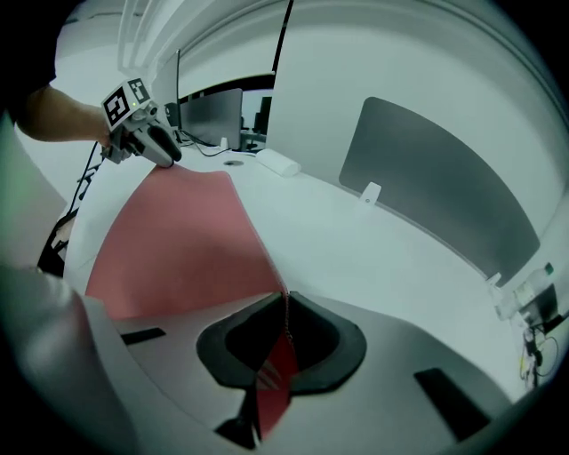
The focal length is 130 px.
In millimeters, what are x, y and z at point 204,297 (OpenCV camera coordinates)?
(-81, 70, 111)

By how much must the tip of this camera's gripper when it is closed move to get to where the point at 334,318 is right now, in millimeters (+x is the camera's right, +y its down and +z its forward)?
(34, -1, -42)

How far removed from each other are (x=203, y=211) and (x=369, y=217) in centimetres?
32.5

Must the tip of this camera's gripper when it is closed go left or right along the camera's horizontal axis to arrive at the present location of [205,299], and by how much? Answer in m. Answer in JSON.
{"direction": "left", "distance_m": 0.072}

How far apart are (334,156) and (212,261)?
63.1 centimetres

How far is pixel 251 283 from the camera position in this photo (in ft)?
0.419

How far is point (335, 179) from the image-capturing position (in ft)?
1.984

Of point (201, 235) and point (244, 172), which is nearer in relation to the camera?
point (201, 235)

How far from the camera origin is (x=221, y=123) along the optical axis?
0.458 metres

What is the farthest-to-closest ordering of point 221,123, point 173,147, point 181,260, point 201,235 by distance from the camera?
point 221,123 → point 173,147 → point 201,235 → point 181,260

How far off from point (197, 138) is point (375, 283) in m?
0.941

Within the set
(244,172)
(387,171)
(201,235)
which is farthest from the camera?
(244,172)

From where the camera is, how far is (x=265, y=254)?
0.149 m

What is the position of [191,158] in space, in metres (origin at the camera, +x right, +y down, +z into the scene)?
(-0.360, -0.256, 0.414)

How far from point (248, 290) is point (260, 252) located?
0.141 ft

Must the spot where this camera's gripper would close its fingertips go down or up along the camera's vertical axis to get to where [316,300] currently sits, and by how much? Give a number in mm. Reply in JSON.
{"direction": "down", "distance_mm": 27}

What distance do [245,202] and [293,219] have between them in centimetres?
9.6

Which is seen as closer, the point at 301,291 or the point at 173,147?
the point at 301,291

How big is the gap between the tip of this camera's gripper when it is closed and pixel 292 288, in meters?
0.034

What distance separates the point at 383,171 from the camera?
0.900 ft

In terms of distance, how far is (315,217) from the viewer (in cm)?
23.9

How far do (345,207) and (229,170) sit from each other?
12.84 inches

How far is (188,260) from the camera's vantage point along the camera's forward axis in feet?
0.423

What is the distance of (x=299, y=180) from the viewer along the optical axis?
36.1 centimetres

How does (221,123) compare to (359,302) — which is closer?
(359,302)

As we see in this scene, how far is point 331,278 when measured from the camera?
0.149 meters

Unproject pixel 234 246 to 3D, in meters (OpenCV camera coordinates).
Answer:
(-0.061, 0.024, 0.148)
